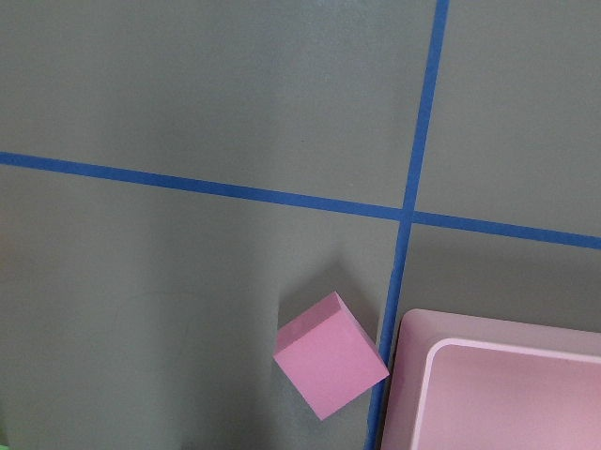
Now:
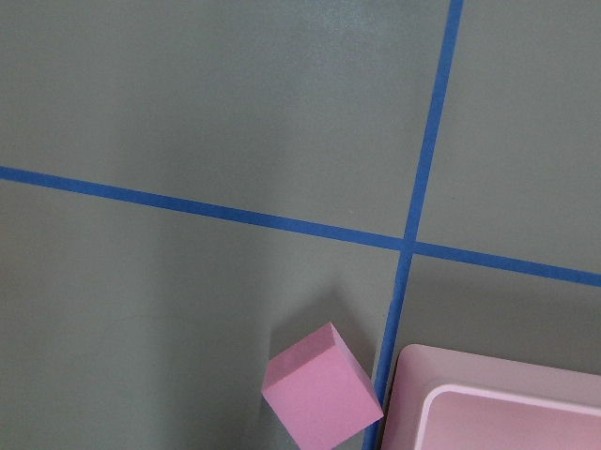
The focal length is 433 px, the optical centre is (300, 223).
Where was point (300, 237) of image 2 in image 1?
[302, 211]
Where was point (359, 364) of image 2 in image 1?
[363, 329]
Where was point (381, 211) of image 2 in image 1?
[380, 183]
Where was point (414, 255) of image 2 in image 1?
[413, 224]
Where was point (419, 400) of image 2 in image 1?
[422, 356]
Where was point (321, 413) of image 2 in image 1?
[330, 374]
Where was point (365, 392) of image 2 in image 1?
[371, 352]
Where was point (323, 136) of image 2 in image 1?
[322, 112]
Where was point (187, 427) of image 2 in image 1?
[201, 396]
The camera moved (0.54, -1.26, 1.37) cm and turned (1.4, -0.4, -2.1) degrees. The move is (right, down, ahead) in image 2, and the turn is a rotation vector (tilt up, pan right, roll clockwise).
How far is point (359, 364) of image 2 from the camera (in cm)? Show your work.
In image 1: (363, 329)
Lens distortion: small
Without the rotation = (363, 329) rotated by (-1.4, 0.4, 2.1) degrees = (362, 343)
Disparity in y = 343 − 364 = -21 px
Pixels from centre = 343 − 223 = 120 px
Depth = (focal length × move down − pixels from centre × move ahead) ÷ disparity = (433 × (-1.26) − 120 × 1.37) ÷ (-21) = (-545.58 − 164.4) ÷ (-21) = -709.98 ÷ (-21) = 33.8 cm
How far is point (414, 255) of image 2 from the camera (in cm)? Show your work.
In image 1: (413, 224)
Lens distortion: small
Without the rotation = (413, 224) rotated by (-1.4, 0.4, 2.1) degrees = (416, 239)
Disparity in y = 239 − 255 = -16 px
Pixels from centre = 239 − 223 = 16 px
Depth = (focal length × move down − pixels from centre × move ahead) ÷ disparity = (433 × (-1.26) − 16 × 1.37) ÷ (-16) = (-545.58 − 21.92) ÷ (-16) = -567.5 ÷ (-16) = 35.5 cm
